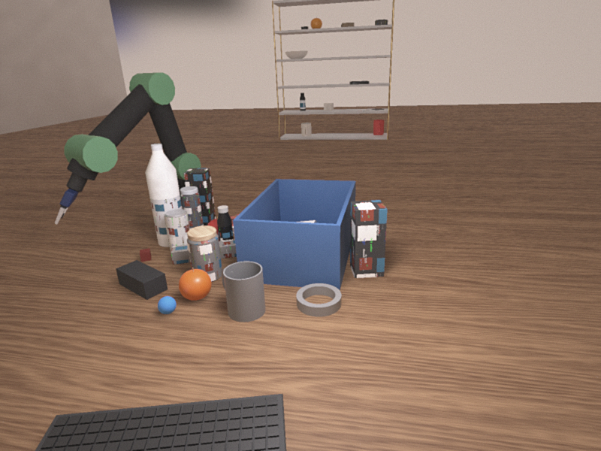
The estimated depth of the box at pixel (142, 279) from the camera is 95 cm.
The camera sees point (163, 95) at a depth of 132 cm.
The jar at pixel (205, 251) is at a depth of 98 cm.
